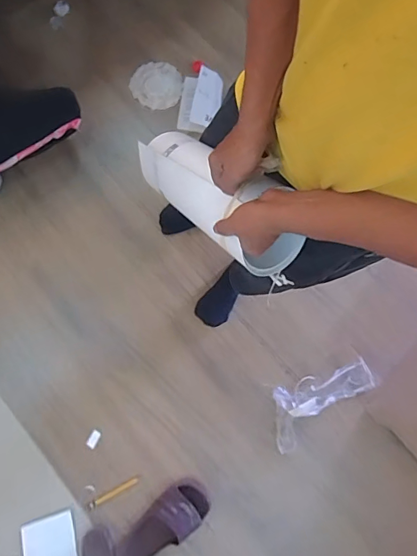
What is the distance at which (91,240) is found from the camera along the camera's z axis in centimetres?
123.5

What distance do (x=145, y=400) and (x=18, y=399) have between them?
0.325 metres

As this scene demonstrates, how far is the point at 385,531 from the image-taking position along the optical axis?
4.548 ft

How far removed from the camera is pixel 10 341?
120.3 centimetres

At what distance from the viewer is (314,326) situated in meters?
1.359

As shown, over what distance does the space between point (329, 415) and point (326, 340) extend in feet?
0.615

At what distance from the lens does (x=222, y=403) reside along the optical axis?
131.4 centimetres

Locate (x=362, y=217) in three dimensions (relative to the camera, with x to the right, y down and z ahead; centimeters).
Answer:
(15.5, -7.0, 42.8)

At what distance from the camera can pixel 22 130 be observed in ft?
3.071

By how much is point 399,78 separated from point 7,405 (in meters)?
1.235

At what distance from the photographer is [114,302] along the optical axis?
1.262 m

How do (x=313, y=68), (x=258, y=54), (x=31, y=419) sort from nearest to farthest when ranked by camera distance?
1. (x=313, y=68)
2. (x=258, y=54)
3. (x=31, y=419)

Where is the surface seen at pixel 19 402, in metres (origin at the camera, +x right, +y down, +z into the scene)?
(-0.492, 0.277, 1.205)

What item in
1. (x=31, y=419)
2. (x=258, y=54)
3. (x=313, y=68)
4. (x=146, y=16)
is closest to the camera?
(x=313, y=68)

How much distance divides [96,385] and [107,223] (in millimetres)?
430

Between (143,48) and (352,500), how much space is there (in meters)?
1.555

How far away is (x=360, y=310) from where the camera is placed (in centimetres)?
137.6

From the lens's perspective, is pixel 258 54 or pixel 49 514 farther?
pixel 49 514

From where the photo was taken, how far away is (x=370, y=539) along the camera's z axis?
1.377m

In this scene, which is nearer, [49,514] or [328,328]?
[49,514]

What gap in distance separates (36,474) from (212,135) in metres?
0.960

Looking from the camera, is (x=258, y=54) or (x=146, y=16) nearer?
(x=258, y=54)

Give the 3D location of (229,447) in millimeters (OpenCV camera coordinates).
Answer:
(49, 396, 1317)
